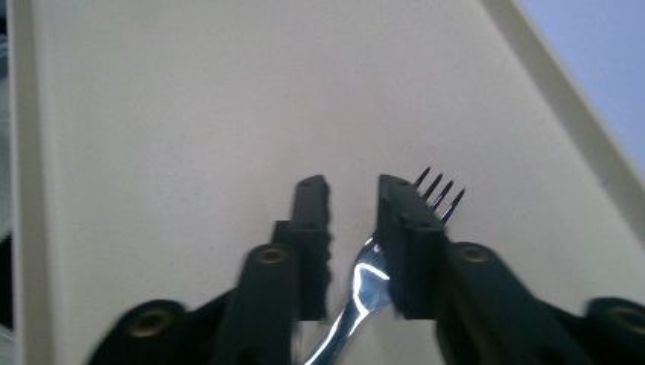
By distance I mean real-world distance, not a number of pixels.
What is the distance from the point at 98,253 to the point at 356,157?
0.427 ft

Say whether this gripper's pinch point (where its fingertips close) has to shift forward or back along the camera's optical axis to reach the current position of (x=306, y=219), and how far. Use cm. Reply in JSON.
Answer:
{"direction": "back", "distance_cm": 3.3}

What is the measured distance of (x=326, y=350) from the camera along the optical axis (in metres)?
0.137

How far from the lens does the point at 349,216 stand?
6.10 inches

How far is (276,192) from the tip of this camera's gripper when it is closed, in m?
0.056

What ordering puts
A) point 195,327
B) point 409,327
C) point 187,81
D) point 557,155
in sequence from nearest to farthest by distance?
point 195,327 < point 409,327 < point 557,155 < point 187,81

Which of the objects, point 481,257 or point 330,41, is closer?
point 481,257

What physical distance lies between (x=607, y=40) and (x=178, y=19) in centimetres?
24.5

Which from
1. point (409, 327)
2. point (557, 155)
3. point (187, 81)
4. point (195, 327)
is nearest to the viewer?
point (195, 327)

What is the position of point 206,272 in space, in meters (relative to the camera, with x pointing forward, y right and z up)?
(0.149, -0.052, -0.041)

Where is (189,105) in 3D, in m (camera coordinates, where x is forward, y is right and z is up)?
(0.176, -0.071, 0.041)

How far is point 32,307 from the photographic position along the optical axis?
14.0 centimetres

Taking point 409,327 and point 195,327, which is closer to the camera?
point 195,327

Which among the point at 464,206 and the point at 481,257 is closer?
the point at 481,257

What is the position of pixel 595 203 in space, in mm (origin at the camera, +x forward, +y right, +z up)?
(152, 127, -10)

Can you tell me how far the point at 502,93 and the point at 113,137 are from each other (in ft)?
0.672

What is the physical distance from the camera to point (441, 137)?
0.166 m

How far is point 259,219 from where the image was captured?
156mm

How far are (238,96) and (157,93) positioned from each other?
0.045m

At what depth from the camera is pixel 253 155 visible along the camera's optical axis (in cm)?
16.6

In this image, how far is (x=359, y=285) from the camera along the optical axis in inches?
5.71

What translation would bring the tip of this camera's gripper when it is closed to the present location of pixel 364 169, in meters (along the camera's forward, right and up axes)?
(0.049, 0.012, 0.013)

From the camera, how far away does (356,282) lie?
0.146m

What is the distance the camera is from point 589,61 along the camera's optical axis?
0.585ft

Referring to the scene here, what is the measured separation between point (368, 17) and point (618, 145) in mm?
139

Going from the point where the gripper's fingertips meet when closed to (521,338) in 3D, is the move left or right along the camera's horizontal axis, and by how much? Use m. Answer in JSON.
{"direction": "right", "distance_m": 0.021}

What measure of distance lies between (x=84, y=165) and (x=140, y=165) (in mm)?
29
